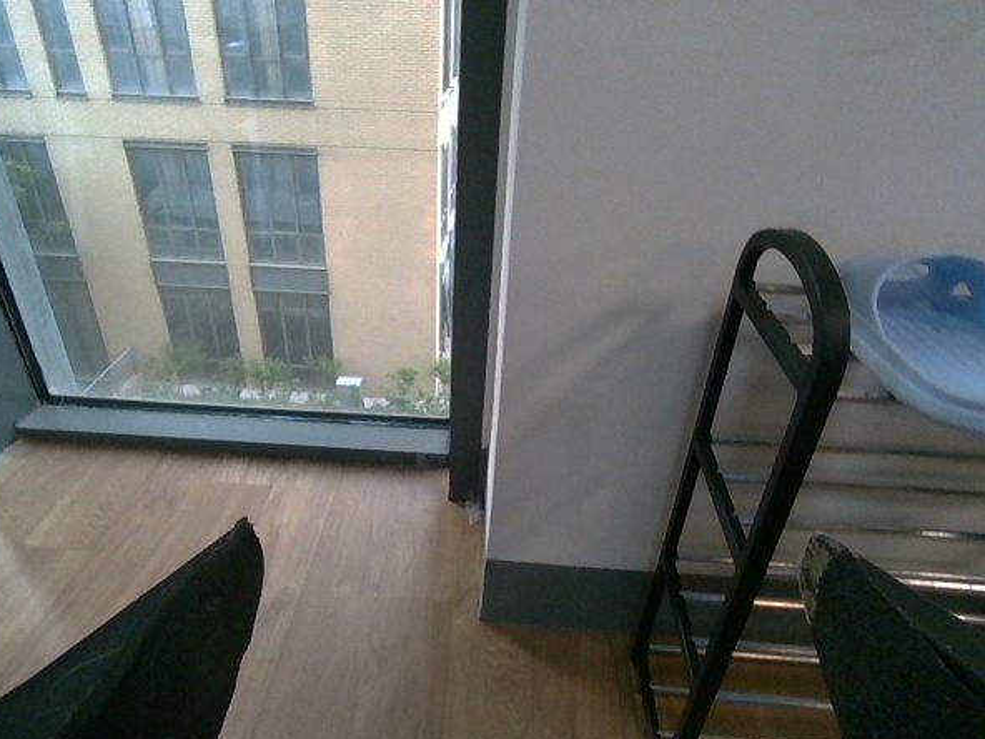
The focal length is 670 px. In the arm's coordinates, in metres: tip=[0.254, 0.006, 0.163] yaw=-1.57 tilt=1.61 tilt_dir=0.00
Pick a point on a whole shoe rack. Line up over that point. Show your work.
Whole shoe rack: at (806, 448)
Where the gripper would land: below the image
Error right in the image ≈ 0.198 m
Error up in the image ≈ 0.258 m
Image right, in the arm's axes = (cos(yaw), sin(yaw)) = (cos(-1.57), sin(-1.57)) = (0.001, -1.000)
Image up, in the arm's axes = (-sin(yaw), cos(yaw)) = (1.000, 0.001)
Move = error right × image right + error up × image up = 0.198 × (0.001, -1.000) + 0.258 × (1.000, 0.001) = (0.258, -0.198) m
Goal = tip + move = (0.254, 0.006) + (0.258, -0.198) = (0.512, -0.192) m
Distance to move = √(0.258² + (-0.198)²) = 0.325 m
Lined up before moving (within 0.02 m)? 0.325 ≥ 0.02, so no
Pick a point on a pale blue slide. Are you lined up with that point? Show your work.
Pale blue slide: at (939, 378)
Where the gripper would land: below the image
Error right in the image ≈ 0.291 m
Error up in the image ≈ 0.293 m
Image right, in the arm's axes = (cos(yaw), sin(yaw)) = (cos(-1.57), sin(-1.57)) = (0.001, -1.000)
Image up, in the arm's axes = (-sin(yaw), cos(yaw)) = (1.000, 0.001)
Move = error right × image right + error up × image up = 0.291 × (0.001, -1.000) + 0.293 × (1.000, 0.001) = (0.293, -0.291) m
Goal = tip + move = (0.254, 0.006) + (0.293, -0.291) = (0.547, -0.285) m
Distance to move = √(0.293² + (-0.291)²) = 0.413 m
Lined up (within 0.02 m)? 0.413 ≥ 0.02, so no
